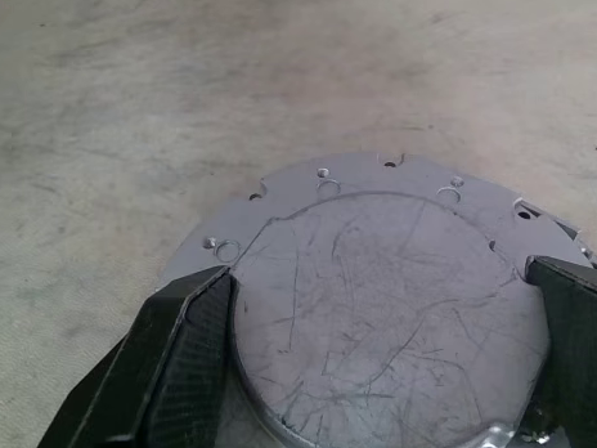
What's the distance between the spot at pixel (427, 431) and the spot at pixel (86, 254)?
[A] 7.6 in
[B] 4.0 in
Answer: [B] 4.0 in
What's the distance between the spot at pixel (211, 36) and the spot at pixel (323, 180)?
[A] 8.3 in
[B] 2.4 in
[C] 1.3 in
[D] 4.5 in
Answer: [D] 4.5 in
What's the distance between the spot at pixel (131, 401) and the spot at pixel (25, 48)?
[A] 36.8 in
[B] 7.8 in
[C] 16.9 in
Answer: [B] 7.8 in
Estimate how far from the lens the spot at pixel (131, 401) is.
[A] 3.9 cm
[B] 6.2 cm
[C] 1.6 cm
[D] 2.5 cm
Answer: [B] 6.2 cm
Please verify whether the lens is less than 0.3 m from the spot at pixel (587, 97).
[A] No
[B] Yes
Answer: [B] Yes
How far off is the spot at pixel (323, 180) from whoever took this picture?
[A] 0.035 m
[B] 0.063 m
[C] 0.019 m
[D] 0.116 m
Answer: [D] 0.116 m
